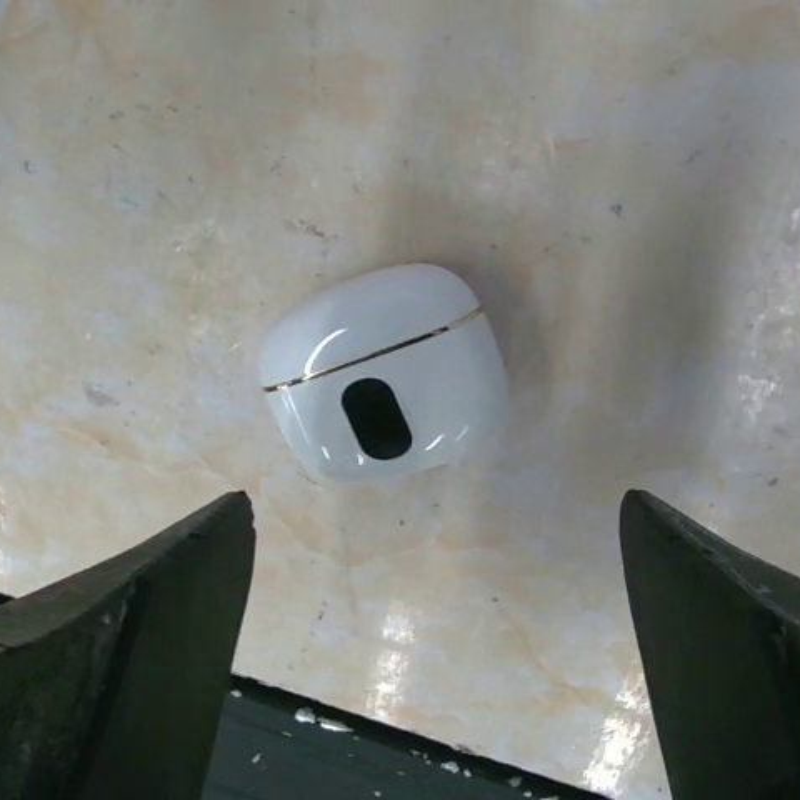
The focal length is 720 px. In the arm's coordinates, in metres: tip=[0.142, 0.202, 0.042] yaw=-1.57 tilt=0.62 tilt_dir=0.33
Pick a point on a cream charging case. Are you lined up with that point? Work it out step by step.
Cream charging case: pixel (384, 379)
Going straight down, the gripper lands at: (467, 452)
Gap right in the picture ~ -0.013 m
Gap up in the picture ~ 0.024 m
Picture right, in the arm's axes = (cos(yaw), sin(yaw)) = (cos(-1.57), sin(-1.57)) = (0.001, -1.000)
Picture up, in the arm's axes = (-sin(yaw), cos(yaw)) = (1.000, 0.001)
Move = gap right * picture right + gap up * picture up = -0.013 * (0.001, -1.000) + 0.024 * (1.000, 0.001) = (0.024, 0.013) m
Goal = tip + move = (0.142, 0.202) + (0.024, 0.013) = (0.166, 0.215) m
Distance to move = sqrt(0.024**2 + 0.013**2) = 0.027 m
Lined up (within 0.02 m)? 0.027 >= 0.02, so no
